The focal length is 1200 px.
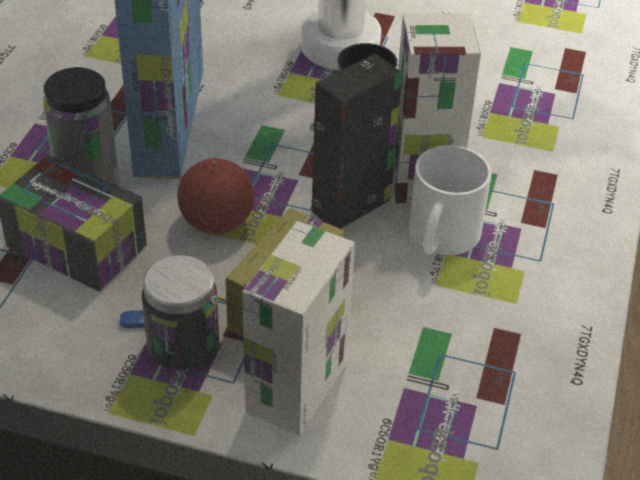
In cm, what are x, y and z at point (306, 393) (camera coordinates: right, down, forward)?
(-1.2, 13.9, 108.2)

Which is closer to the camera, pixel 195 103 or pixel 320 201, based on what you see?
pixel 320 201

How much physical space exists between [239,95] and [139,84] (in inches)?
8.95

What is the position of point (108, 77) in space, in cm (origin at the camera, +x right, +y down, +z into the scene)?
(-26.5, -20.4, 149.8)

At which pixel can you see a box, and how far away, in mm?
[433, 89], 1235 mm

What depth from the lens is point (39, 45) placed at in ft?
5.062

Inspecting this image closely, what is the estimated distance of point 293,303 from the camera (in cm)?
100.3

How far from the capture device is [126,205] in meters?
1.224

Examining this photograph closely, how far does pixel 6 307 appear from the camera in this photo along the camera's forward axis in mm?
1215

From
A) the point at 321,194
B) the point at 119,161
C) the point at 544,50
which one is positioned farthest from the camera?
the point at 544,50

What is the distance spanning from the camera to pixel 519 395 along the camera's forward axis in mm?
1152

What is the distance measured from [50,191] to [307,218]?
0.269 m

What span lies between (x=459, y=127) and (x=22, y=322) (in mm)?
496

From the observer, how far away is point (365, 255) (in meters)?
1.284

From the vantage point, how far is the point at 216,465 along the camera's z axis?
669 mm

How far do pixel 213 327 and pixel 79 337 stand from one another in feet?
0.476

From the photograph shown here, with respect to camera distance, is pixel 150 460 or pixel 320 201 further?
pixel 320 201

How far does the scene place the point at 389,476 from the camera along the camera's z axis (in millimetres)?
1081
